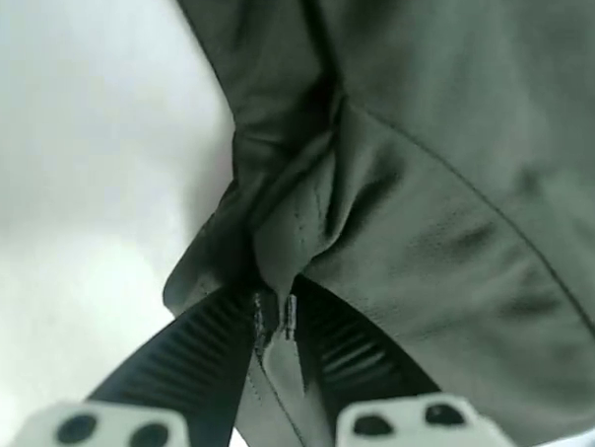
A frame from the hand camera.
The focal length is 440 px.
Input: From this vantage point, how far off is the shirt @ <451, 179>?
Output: 13 cm.
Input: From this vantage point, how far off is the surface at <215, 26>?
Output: 11 cm.
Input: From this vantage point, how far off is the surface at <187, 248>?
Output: 14 cm.
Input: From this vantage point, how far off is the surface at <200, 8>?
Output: 11 cm.
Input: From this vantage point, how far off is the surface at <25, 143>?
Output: 12 cm.
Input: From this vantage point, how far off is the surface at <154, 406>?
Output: 8 cm.
